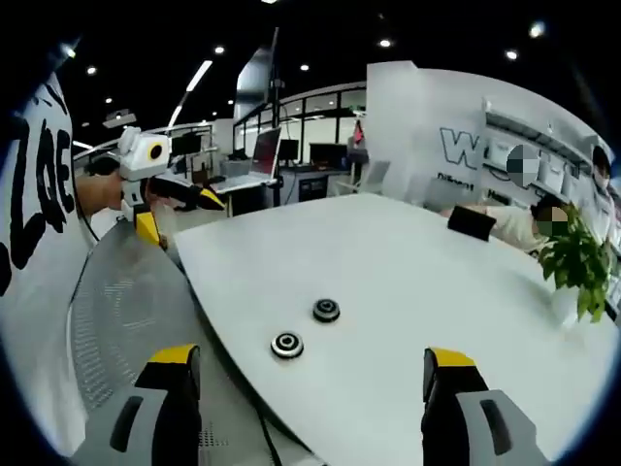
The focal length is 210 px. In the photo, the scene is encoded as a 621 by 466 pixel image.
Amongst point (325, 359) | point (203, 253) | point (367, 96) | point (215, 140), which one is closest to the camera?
point (325, 359)

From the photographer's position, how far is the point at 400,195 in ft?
8.261

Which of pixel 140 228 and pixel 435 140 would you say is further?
pixel 435 140

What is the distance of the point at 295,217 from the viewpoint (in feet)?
2.486

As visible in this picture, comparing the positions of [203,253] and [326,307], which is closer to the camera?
[326,307]

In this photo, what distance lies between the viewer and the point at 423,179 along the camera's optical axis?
2.239 metres

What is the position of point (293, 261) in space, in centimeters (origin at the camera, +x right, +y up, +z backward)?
(-4.4, -3.3, -47.6)

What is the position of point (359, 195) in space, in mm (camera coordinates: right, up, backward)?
(286, 316, -1200)

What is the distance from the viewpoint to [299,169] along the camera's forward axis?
2330 millimetres

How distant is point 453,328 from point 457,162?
2493mm

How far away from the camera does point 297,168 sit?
7.802 feet

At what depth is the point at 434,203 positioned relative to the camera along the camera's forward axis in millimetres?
2244

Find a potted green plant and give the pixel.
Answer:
(572, 267)

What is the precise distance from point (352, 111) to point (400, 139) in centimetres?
130.1

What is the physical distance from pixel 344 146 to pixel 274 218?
2876 millimetres

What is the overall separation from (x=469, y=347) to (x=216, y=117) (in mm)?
5830

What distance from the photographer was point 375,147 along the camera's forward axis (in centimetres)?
247.4

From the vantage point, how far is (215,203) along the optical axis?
288mm
